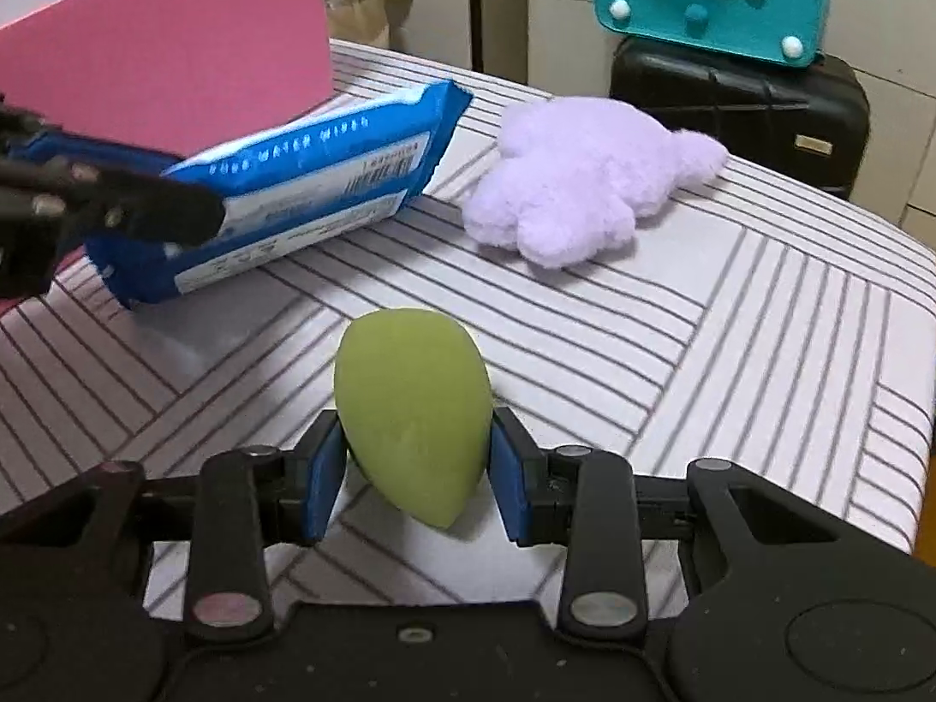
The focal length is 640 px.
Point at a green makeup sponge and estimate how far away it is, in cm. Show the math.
Position in the image: (411, 383)
Endpoints: (413, 308), (413, 515)
Apparent span = 515 - 308 = 207 px
Real span ~ 4.8 cm
Distance = focal length * real span / apparent span = 640 * 4.8 / 207 = 14.8 cm
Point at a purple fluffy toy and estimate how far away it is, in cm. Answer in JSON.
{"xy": [582, 169], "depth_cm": 22.1}
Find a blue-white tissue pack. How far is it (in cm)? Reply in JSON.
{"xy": [306, 181], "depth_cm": 18.7}
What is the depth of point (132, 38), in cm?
23.0
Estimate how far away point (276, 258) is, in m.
0.243
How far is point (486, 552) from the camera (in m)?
0.150
